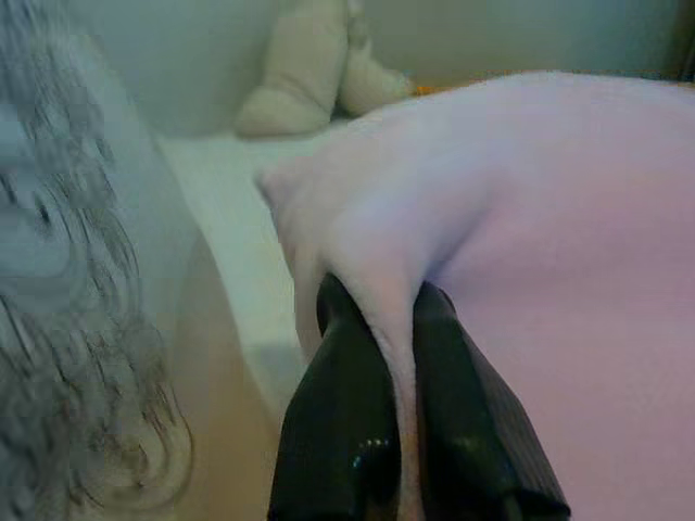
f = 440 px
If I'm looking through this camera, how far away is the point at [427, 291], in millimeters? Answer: It's about 81 millimeters away.
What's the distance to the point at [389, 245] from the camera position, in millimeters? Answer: Its depth is about 84 millimeters.
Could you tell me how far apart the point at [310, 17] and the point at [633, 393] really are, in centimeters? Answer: Around 106.6 centimeters.
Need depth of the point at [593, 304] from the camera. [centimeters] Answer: I'd estimate 10.5 centimeters.
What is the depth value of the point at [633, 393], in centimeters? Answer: 8.8 centimeters or so.
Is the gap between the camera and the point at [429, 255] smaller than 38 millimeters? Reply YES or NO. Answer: NO
